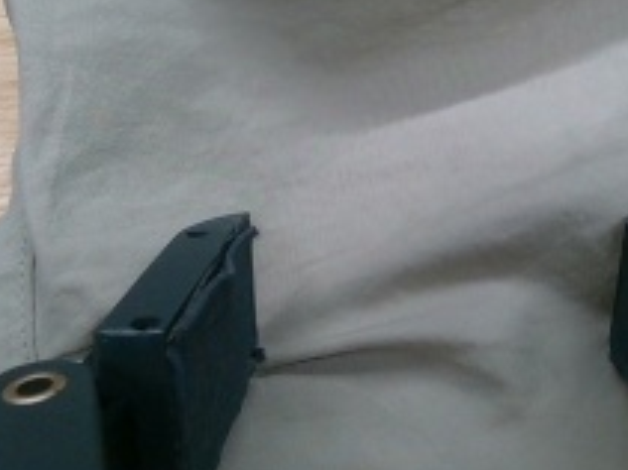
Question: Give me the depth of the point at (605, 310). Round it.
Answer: It's about 4 inches away.

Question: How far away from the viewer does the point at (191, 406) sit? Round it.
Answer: The camera is 3 inches from the point at (191, 406).

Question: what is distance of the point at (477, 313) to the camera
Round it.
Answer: It's about 4 inches away.

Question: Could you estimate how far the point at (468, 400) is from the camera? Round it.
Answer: I'd say 4 inches.

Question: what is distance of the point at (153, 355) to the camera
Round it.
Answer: The camera is 3 inches from the point at (153, 355).

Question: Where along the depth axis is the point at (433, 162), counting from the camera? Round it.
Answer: 4 inches.

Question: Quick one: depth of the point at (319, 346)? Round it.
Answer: I'd estimate 4 inches.

